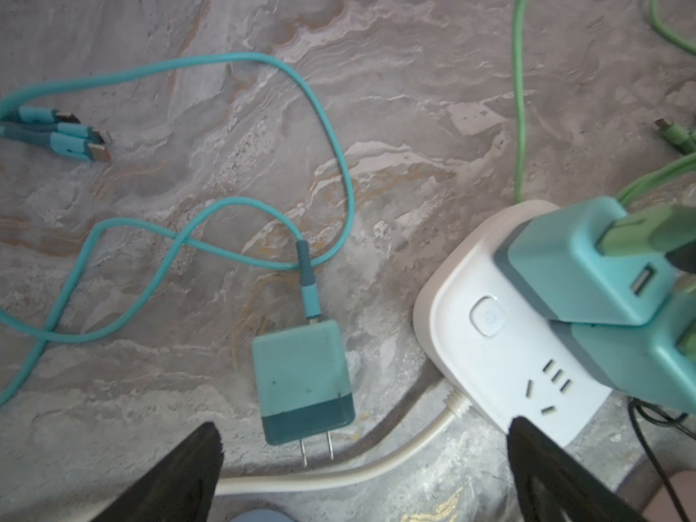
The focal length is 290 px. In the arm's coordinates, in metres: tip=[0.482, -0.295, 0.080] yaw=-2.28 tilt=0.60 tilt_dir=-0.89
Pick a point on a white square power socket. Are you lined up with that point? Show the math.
White square power socket: at (486, 338)
Going straight down, the gripper lands at: (350, 398)
Error right in the image ~ 0.064 m
Error up in the image ~ 0.023 m
Image right, in the arm's axes = (cos(yaw), sin(yaw)) = (cos(-2.28), sin(-2.28)) = (-0.651, -0.759)
Image up, in the arm's axes = (-sin(yaw), cos(yaw)) = (0.759, -0.651)
Move = error right * image right + error up * image up = 0.064 * (-0.651, -0.759) + 0.023 * (0.759, -0.651) = (-0.024, -0.064) m
Target = tip + move = (0.482, -0.295) + (-0.024, -0.064) = (0.458, -0.359) m
Length of the move = sqrt((-0.024)**2 + (-0.064)**2) = 0.068 m
Lined up (within 0.02 m)? 0.068 >= 0.02, so no
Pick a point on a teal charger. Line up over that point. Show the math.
Teal charger: at (303, 385)
Going straight down, the gripper lands at: (350, 398)
Error right in the image ~ -0.021 m
Error up in the image ~ 0.006 m
Image right, in the arm's axes = (cos(yaw), sin(yaw)) = (cos(-2.28), sin(-2.28)) = (-0.651, -0.759)
Image up, in the arm's axes = (-sin(yaw), cos(yaw)) = (0.759, -0.651)
Move = error right * image right + error up * image up = -0.021 * (-0.651, -0.759) + 0.006 * (0.759, -0.651) = (0.018, 0.012) m
Target = tip + move = (0.482, -0.295) + (0.018, 0.012) = (0.500, -0.283) m
Length of the move = sqrt(0.018**2 + 0.012**2) = 0.022 m
Lined up before the move (within 0.02 m)? 0.022 >= 0.02, so no
